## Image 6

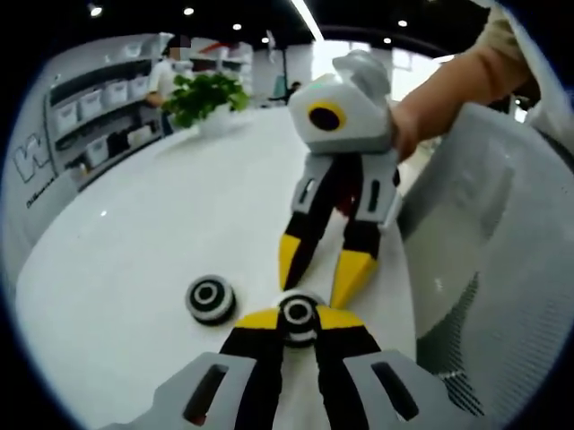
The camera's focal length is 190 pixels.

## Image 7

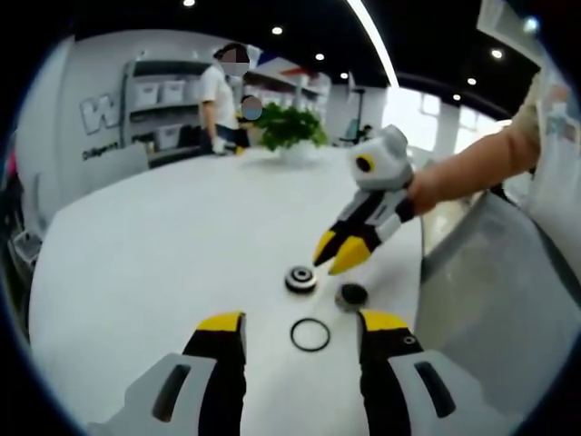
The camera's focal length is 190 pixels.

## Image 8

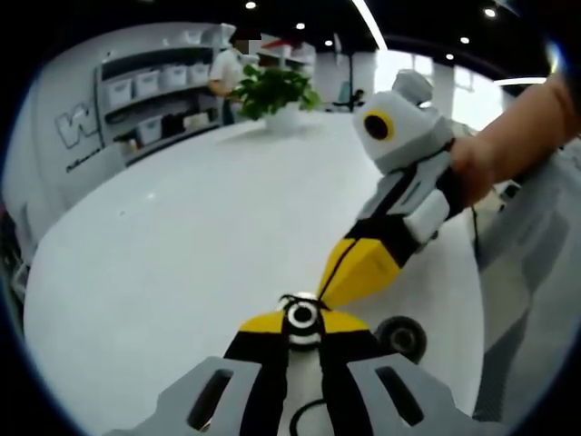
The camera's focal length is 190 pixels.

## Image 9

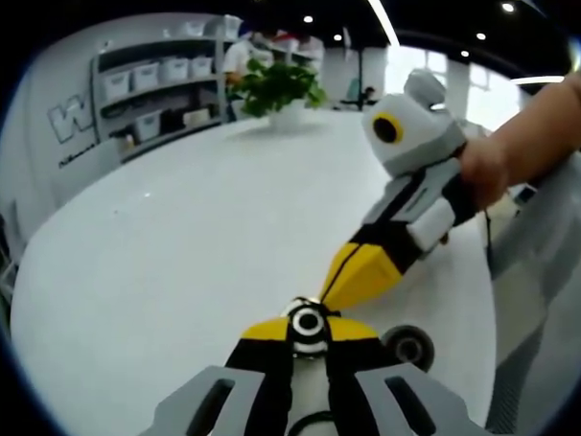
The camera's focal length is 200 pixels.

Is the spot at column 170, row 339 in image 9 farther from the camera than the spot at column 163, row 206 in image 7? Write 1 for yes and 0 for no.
0
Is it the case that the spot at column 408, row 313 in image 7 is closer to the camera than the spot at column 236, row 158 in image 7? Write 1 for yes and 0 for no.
1
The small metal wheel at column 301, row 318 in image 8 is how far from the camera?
0.121 m
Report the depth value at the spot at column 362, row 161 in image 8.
0.413 m
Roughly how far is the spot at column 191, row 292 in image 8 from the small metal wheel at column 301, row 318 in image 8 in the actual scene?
0.109 m
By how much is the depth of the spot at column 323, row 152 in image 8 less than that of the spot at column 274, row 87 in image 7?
2.185 m
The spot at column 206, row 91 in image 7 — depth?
0.959 m
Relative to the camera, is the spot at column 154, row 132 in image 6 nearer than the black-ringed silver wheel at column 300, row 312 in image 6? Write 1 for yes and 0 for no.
0
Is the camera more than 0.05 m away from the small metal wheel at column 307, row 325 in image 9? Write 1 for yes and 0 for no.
1
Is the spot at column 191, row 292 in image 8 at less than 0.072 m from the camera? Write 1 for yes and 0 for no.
0
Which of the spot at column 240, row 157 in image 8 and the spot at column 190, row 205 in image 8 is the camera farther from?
the spot at column 240, row 157 in image 8
